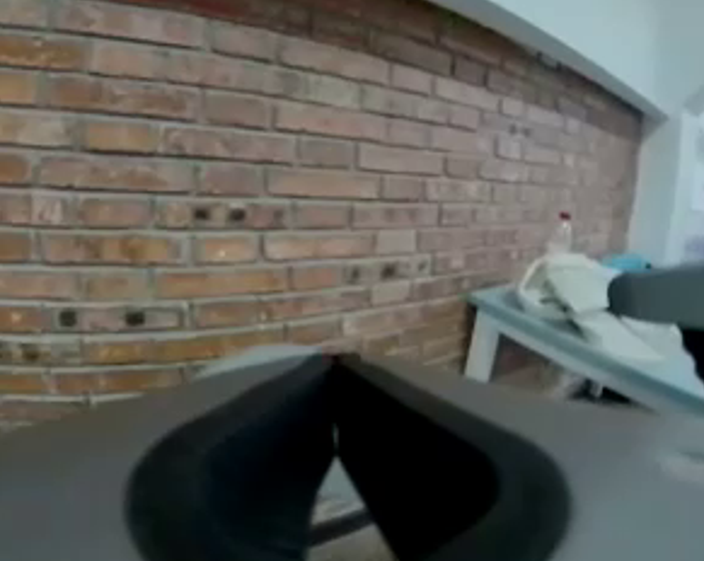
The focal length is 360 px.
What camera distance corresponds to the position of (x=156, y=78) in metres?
0.446

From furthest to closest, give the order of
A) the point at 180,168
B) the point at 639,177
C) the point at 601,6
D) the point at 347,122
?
the point at 639,177, the point at 601,6, the point at 347,122, the point at 180,168

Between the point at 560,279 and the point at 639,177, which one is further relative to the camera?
the point at 639,177

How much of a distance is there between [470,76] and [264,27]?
51.5cm

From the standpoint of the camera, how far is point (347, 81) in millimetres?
606

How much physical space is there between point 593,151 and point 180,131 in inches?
55.20

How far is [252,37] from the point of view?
0.493 meters

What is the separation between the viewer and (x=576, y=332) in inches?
30.27

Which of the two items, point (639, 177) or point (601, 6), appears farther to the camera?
point (639, 177)

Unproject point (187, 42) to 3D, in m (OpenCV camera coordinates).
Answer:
(-0.257, -0.358, 0.446)

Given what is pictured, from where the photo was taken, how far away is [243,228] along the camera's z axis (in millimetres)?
607

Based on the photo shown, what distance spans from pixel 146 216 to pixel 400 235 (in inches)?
20.14

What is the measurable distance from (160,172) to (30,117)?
21.8 cm

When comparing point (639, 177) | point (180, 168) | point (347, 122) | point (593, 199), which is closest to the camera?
point (180, 168)

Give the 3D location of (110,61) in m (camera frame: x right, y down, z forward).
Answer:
(-0.360, -0.305, 0.402)

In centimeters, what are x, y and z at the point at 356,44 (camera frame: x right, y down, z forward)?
(1.5, -44.1, 58.9)

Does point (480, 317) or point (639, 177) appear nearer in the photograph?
point (480, 317)

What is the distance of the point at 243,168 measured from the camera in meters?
0.569

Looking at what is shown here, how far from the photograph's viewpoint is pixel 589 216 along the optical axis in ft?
4.208

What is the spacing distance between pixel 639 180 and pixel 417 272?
148.4 centimetres

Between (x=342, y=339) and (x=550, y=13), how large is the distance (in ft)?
2.975

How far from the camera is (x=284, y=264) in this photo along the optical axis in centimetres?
67.3

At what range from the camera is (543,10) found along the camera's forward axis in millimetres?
643
